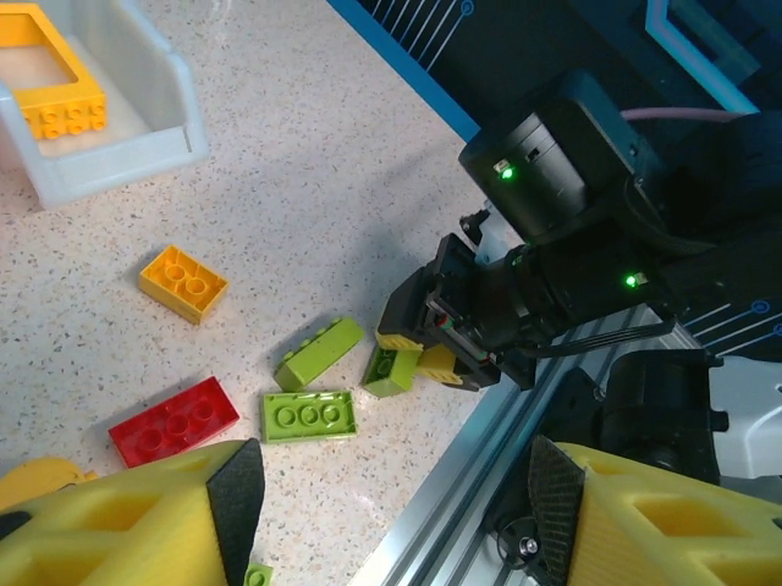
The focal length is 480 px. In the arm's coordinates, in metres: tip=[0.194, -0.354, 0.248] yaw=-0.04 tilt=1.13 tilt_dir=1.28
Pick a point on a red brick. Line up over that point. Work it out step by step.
Red brick: at (174, 423)
Spot straight below the gripper: (201, 558)
Error right in the image ≈ -0.034 m
Error up in the image ≈ 0.066 m
Image right, in the arm's axes = (cos(yaw), sin(yaw)) = (cos(-0.04), sin(-0.04)) = (0.999, -0.040)
Image up, in the arm's axes = (-sin(yaw), cos(yaw)) = (0.040, 0.999)
Move = error right × image right + error up × image up = -0.034 × (0.999, -0.040) + 0.066 × (0.040, 0.999) = (-0.031, 0.067) m
Goal = tip + move = (0.194, -0.354) + (-0.031, 0.067) = (0.163, -0.287) m
Length of the move = √((-0.031)² + 0.067²) = 0.074 m
Lined up before moving (within 0.02 m)? 0.074 ≥ 0.02, so no
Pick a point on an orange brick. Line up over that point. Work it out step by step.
Orange brick: at (183, 283)
Spot straight below the gripper: (201, 558)
Error right in the image ≈ -0.051 m
Error up in the image ≈ 0.158 m
Image right, in the arm's axes = (cos(yaw), sin(yaw)) = (cos(-0.04), sin(-0.04)) = (0.999, -0.040)
Image up, in the arm's axes = (-sin(yaw), cos(yaw)) = (0.040, 0.999)
Move = error right × image right + error up × image up = -0.051 × (0.999, -0.040) + 0.158 × (0.040, 0.999) = (-0.045, 0.160) m
Goal = tip + move = (0.194, -0.354) + (-0.045, 0.160) = (0.149, -0.194) m
Length of the move = √((-0.045)² + 0.160²) = 0.166 m
Lined up before moving (within 0.02 m)? 0.166 ≥ 0.02, so no
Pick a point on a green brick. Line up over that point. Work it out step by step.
Green brick: at (391, 369)
Spot straight below the gripper: (201, 558)
Error right in the image ≈ 0.100 m
Error up in the image ≈ 0.125 m
Image right, in the arm's axes = (cos(yaw), sin(yaw)) = (cos(-0.04), sin(-0.04)) = (0.999, -0.040)
Image up, in the arm's axes = (-sin(yaw), cos(yaw)) = (0.040, 0.999)
Move = error right × image right + error up × image up = 0.100 × (0.999, -0.040) + 0.125 × (0.040, 0.999) = (0.105, 0.121) m
Goal = tip + move = (0.194, -0.354) + (0.105, 0.121) = (0.299, -0.233) m
Length of the move = √(0.105² + 0.121²) = 0.160 m
Lined up before moving (within 0.02 m)? 0.160 ≥ 0.02, so no
